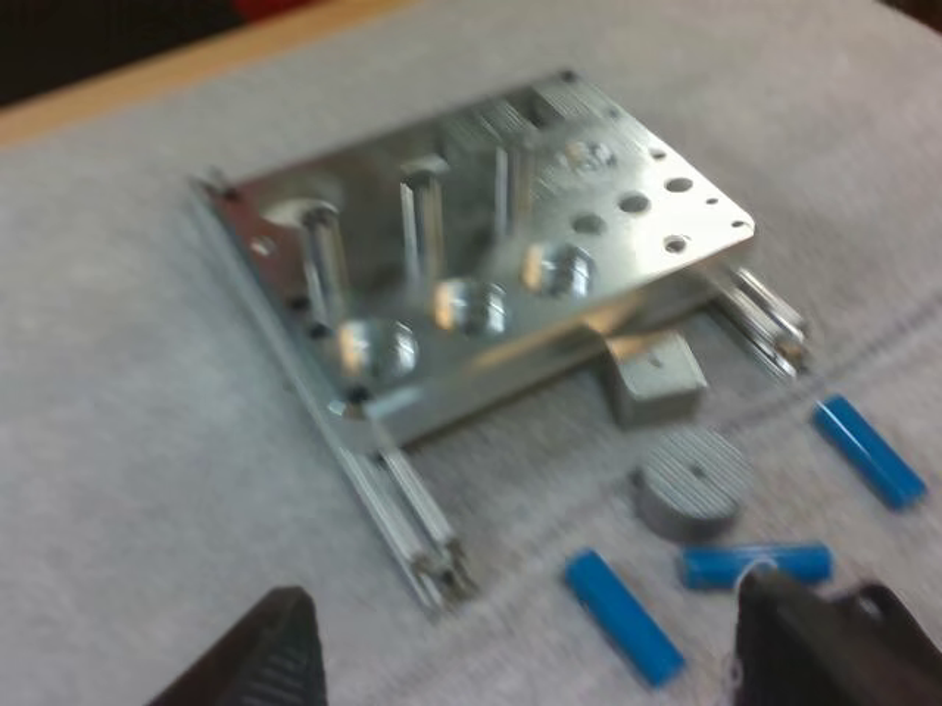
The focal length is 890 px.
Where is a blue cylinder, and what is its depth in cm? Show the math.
Position in the image: (593, 581)
Edges: (572, 558), (671, 676)
Span in pixels = √((671 - 572)² + (676 - 558)²) = 154 px
Actual span ≈ 6.4 cm
Depth = focal length × actual span / span in pixels = 890 × 6.4 / 154 = 37.0 cm
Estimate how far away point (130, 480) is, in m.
0.445
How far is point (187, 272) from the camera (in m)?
0.537
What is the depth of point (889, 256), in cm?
54.3
